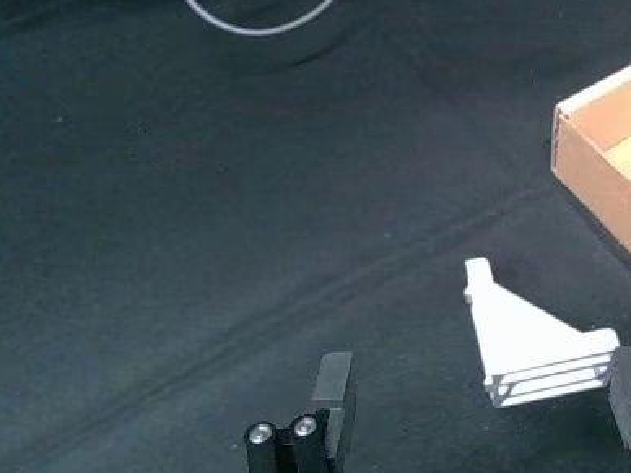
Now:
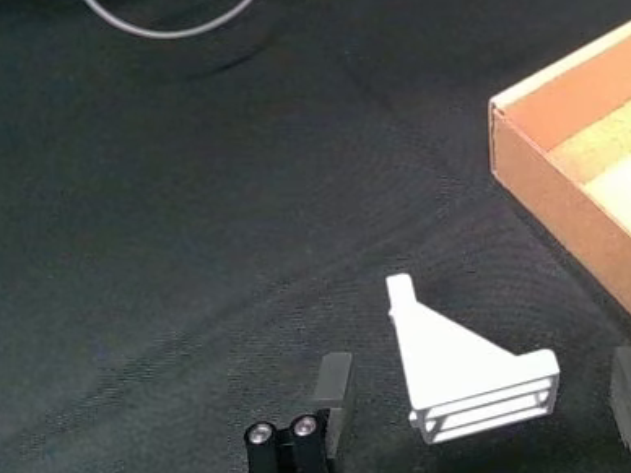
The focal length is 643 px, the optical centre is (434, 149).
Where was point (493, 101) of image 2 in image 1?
[559, 106]
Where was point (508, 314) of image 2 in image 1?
[566, 298]
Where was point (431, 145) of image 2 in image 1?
[495, 142]
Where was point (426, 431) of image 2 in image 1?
[498, 395]
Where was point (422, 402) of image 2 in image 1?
[496, 369]
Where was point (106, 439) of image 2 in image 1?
[214, 390]
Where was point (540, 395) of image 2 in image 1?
[599, 369]
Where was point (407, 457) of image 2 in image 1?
[477, 418]
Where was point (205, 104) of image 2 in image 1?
[287, 97]
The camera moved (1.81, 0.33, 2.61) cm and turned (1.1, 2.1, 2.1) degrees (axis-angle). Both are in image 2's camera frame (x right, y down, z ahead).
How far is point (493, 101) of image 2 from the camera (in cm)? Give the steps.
Match in image 1: (559, 106)
Lens distortion: small
With the camera's turn undone = (559, 106) rotated by (-1.1, -2.1, -2.1) degrees = (533, 115)
Parallax in x = 533 - 493 = 40 px
Pixels from centre = 533 - 434 = 99 px
Depth = (focal length * move right - pixels from centre * move ahead) / parallax = (643 * 1.81 - 99 * 2.61) / 40 = (1163.83 - 258.39) / 40 = 905.44 / 40 = 22.6 cm
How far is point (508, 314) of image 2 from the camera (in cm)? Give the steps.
Match in image 1: (566, 298)
Lens distortion: small
With the camera's turn undone = (566, 298) rotated by (-1.1, -2.1, -2.1) degrees = (548, 305)
Parallax in x = 548 - 508 = 40 px
Pixels from centre = 548 - 434 = 114 px
Depth = (focal length * move right - pixels from centre * move ahead) / parallax = (643 * 1.81 - 114 * 2.61) / 40 = (1163.83 - 297.54) / 40 = 866.29 / 40 = 21.7 cm
